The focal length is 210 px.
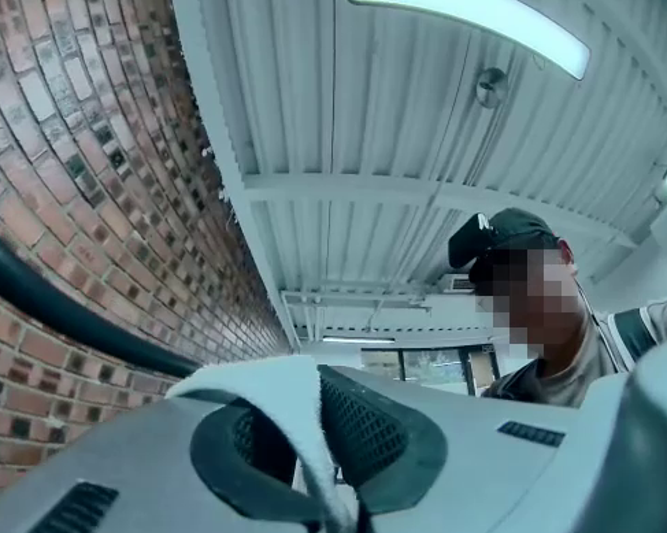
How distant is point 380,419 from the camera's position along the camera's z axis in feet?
0.212

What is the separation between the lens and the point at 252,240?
1.519 meters

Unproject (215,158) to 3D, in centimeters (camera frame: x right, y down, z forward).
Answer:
(-58.7, -55.8, 87.7)

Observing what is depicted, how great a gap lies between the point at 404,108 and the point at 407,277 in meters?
1.974

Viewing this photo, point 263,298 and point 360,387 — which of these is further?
point 263,298

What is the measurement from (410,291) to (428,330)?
8.155 ft

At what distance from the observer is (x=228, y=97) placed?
38.57 inches

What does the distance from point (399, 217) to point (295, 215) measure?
0.950 metres

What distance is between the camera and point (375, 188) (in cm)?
143.1

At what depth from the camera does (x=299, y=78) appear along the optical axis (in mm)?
939

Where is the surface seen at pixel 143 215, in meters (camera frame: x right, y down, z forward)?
(-0.585, -0.160, 0.476)

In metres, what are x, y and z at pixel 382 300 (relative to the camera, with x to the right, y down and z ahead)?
(0.647, 0.446, 2.677)

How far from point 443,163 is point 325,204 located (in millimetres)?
988

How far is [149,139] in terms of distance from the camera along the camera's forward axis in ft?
1.460

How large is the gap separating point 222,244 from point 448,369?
5291mm

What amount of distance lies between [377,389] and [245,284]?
148.1 centimetres

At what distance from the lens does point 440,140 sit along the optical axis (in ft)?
4.088

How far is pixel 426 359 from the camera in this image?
438.0cm

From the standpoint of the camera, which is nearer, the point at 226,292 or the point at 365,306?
the point at 226,292

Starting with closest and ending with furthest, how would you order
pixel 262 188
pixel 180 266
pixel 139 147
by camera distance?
pixel 139 147 → pixel 180 266 → pixel 262 188

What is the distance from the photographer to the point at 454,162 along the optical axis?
54.22 inches

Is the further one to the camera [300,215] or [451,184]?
[300,215]

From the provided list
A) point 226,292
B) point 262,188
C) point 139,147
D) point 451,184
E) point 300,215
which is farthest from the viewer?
point 300,215
